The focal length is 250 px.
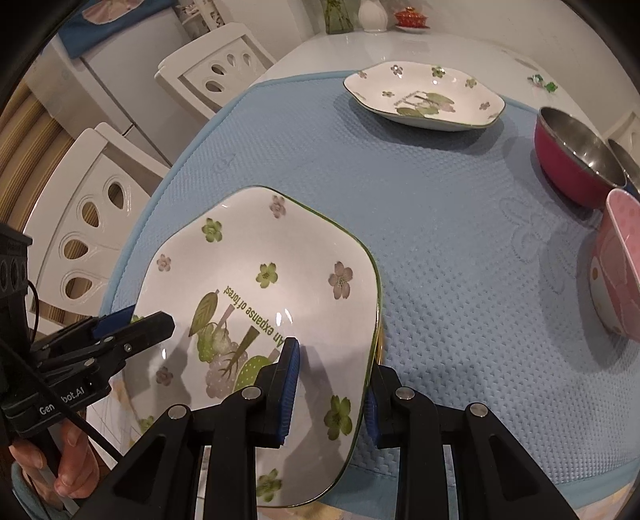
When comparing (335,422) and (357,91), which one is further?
(357,91)

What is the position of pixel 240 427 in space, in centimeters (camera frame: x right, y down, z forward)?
(-2.4, 4.3, 6.2)

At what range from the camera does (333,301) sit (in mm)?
116

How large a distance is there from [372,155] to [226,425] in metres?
0.230

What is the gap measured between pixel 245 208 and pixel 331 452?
15.0 cm

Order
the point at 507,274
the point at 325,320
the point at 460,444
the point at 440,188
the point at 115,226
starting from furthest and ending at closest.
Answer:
the point at 115,226, the point at 440,188, the point at 507,274, the point at 325,320, the point at 460,444

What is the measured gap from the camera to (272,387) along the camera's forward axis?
8.3 centimetres

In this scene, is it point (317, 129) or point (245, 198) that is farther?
point (317, 129)

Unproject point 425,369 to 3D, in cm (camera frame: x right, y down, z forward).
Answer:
(6.3, 5.2, 13.5)

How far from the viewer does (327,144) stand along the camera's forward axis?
22.2 cm

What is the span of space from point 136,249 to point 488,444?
0.352 metres

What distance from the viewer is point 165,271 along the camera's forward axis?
0.162 m

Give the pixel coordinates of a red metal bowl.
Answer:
[572,159]

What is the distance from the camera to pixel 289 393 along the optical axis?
0.088 metres

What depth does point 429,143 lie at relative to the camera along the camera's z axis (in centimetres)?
19.7

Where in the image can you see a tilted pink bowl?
[616,280]

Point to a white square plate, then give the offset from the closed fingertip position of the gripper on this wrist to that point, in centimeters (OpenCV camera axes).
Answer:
(260, 256), offset (-4.0, -5.4, 2.3)

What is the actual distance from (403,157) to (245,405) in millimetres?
223

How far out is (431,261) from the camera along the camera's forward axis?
158mm

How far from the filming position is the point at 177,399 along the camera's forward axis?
136 millimetres
